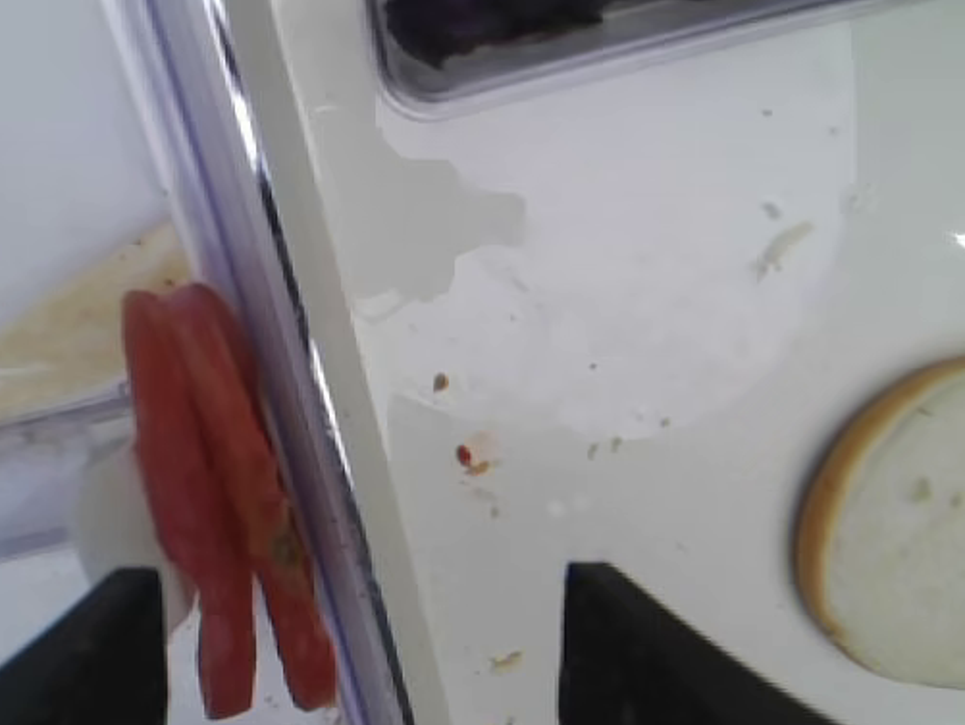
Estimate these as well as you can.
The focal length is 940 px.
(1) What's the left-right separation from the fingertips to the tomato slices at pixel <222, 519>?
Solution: left by 2.7 cm
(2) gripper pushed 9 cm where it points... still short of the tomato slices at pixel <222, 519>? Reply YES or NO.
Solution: NO
